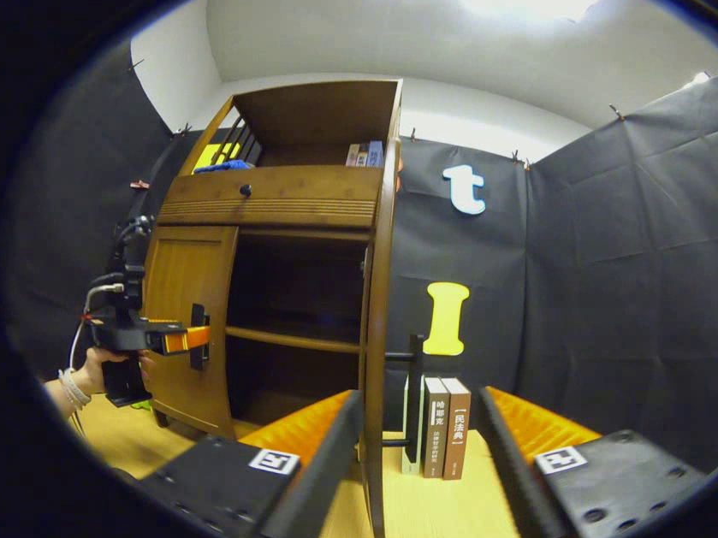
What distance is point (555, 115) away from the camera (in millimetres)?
1727

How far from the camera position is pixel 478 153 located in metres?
1.149

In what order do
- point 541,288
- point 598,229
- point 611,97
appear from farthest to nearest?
point 611,97
point 541,288
point 598,229

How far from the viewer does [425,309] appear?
0.997 meters

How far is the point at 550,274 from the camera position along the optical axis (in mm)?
844

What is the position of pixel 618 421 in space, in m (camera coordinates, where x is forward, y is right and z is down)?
(0.384, 0.679, 0.507)

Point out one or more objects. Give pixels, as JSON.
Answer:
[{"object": "pale wooden floor", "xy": [434, 517]}]

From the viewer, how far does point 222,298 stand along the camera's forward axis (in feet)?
1.595

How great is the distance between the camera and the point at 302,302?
2.773 ft

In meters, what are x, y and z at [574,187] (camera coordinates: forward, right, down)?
(0.759, 0.795, -0.360)

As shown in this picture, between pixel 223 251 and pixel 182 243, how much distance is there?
0.425 ft

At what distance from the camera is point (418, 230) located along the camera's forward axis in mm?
1047

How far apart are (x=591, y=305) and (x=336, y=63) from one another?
2.584 meters

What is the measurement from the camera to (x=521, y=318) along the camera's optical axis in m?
0.954

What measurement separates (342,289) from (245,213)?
0.427 meters

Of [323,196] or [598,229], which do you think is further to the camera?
[598,229]

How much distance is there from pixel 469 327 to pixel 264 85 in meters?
2.529

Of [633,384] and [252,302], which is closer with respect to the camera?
[633,384]
